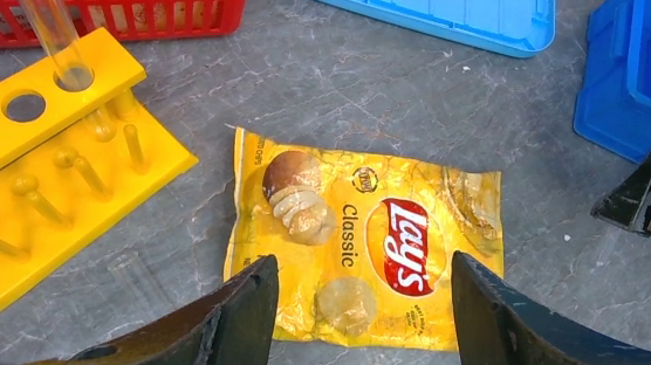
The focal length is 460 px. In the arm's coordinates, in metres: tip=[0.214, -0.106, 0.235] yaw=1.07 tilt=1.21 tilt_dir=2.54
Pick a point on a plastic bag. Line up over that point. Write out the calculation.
Plastic bag: at (364, 229)
Where the gripper would land: (290, 321)
Gap right in the picture ≈ 0.057 m
Gap up in the picture ≈ 0.075 m
Picture right, in the arm's axes = (cos(yaw), sin(yaw)) = (cos(1.07), sin(1.07)) = (0.480, 0.877)
Picture up, in the arm's axes = (-sin(yaw), cos(yaw)) = (-0.877, 0.480)
Move = gap right × picture right + gap up × picture up = 0.057 × (0.480, 0.877) + 0.075 × (-0.877, 0.480) = (-0.038, 0.086) m
New position = tip + move = (0.214, -0.106) + (-0.038, 0.086) = (0.176, -0.020) m
Distance to move = √((-0.038)² + 0.086²) = 0.094 m
Lined up before moving (within 0.02 m)? 0.094 ≥ 0.02, so no
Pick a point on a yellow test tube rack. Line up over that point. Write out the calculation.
Yellow test tube rack: at (64, 181)
Where the gripper would land: (290, 321)
Gap right in the picture ≈ -0.166 m
Gap up in the picture ≈ 0.094 m
Picture right, in the arm's axes = (cos(yaw), sin(yaw)) = (cos(1.07), sin(1.07)) = (0.480, 0.877)
Picture up, in the arm's axes = (-sin(yaw), cos(yaw)) = (-0.877, 0.480)
Move = gap right × picture right + gap up × picture up = -0.166 × (0.480, 0.877) + 0.094 × (-0.877, 0.480) = (-0.162, -0.100) m
New position = tip + move = (0.214, -0.106) + (-0.162, -0.100) = (0.052, -0.206) m
Distance to move = √((-0.162)² + (-0.100)²) = 0.190 m
Lined up before moving (within 0.02 m)? 0.190 ≥ 0.02, so no
